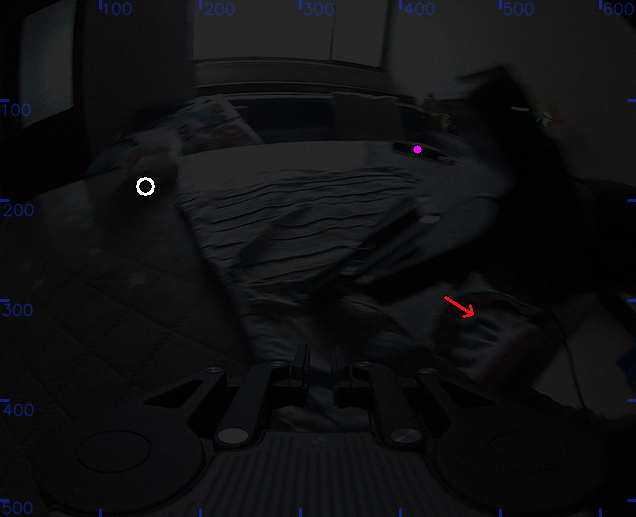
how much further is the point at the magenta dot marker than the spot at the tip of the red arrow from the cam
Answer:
49.6 centimeters
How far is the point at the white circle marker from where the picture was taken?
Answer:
41.3 centimeters
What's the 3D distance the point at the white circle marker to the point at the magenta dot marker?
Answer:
68.6 centimeters
